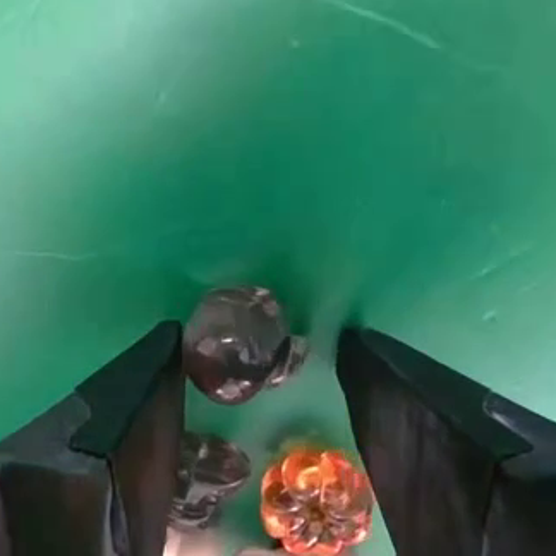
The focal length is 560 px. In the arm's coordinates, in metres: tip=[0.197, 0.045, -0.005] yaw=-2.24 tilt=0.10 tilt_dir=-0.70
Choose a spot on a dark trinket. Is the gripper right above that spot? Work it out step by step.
Dark trinket: at (237, 345)
Spot straight below the gripper: (264, 349)
Gap right in the image ≈ -0.006 m
Gap up in the image ≈ 0.008 m
Image right, in the arm's axes = (cos(yaw), sin(yaw)) = (cos(-2.24), sin(-2.24)) = (-0.620, -0.784)
Image up, in the arm's axes = (-sin(yaw), cos(yaw)) = (0.784, -0.620)
Move = gap right · image right + gap up · image up = -0.006 · (-0.620, -0.784) + 0.008 · (0.784, -0.620) = (0.010, 0.000) m
Target = tip + move = (0.197, 0.045) + (0.010, 0.000) = (0.207, 0.045) m
Distance to move = √(0.010² + 0.000²) = 0.010 m
Lined up (within 0.02 m)? 0.010 < 0.02, so yes
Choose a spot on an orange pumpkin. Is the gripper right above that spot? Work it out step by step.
Orange pumpkin: at (314, 495)
Spot straight below the gripper: (264, 349)
Gap right in the image ≈ 0.010 m
Gap up in the image ≈ -0.030 m
Image right, in the arm's axes = (cos(yaw), sin(yaw)) = (cos(-2.24), sin(-2.24)) = (-0.620, -0.784)
Image up, in the arm's axes = (-sin(yaw), cos(yaw)) = (0.784, -0.620)
Move = gap right · image right + gap up · image up = 0.010 · (-0.620, -0.784) + (-0.030) · (0.784, -0.620) = (-0.030, 0.011) m
Target = tip + move = (0.197, 0.045) + (-0.030, 0.011) = (0.167, 0.056) m
Distance to move = √((-0.030)² + 0.011²) = 0.032 m
Lined up (within 0.02 m)? 0.032 ≥ 0.02, so no
